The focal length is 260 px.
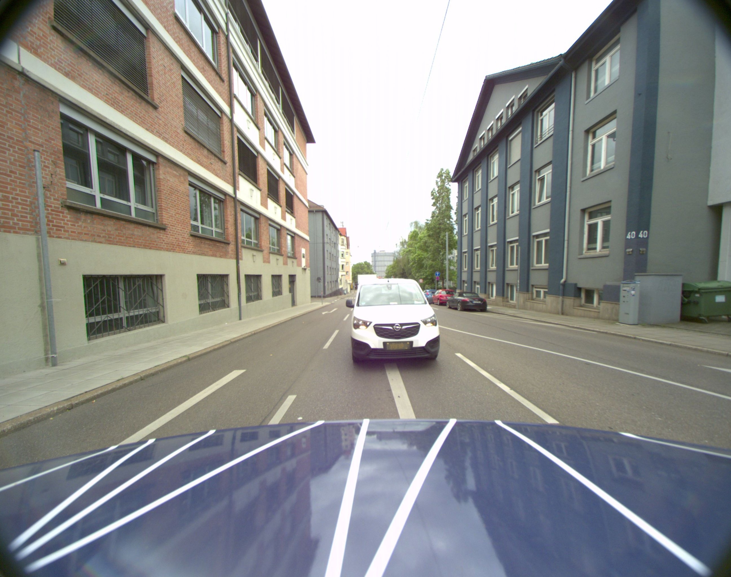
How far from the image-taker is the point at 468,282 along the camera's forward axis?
26.3m

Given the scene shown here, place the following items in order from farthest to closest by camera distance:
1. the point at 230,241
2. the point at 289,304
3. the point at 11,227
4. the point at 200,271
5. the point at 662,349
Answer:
the point at 289,304 > the point at 230,241 > the point at 200,271 > the point at 662,349 > the point at 11,227

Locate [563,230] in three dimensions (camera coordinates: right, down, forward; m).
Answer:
(10.36, -3.21, 13.56)

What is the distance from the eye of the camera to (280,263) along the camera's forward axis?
62.6 ft

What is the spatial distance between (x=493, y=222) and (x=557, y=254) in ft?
30.3

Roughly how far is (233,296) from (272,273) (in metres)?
5.39

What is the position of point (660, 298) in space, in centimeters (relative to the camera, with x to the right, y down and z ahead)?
(1068, 26, 933)

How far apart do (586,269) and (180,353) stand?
16.7m

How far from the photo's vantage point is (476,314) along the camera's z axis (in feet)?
51.9

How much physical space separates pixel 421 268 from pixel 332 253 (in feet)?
55.6

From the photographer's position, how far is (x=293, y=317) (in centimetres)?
1530

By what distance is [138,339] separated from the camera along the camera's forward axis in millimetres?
7231

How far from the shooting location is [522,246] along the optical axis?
56.0 ft

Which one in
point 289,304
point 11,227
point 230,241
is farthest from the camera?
point 289,304

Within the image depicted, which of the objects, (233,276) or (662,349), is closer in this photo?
(662,349)

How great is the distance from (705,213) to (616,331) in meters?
5.93

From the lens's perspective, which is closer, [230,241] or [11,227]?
[11,227]

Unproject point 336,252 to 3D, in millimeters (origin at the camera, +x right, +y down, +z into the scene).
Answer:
(-6418, -8072, 53592)

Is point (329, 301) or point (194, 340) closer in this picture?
point (194, 340)

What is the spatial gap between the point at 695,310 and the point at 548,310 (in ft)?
18.9

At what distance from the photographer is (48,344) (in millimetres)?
5058

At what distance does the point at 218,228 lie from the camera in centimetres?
1193

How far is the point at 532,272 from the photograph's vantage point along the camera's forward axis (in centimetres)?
1639
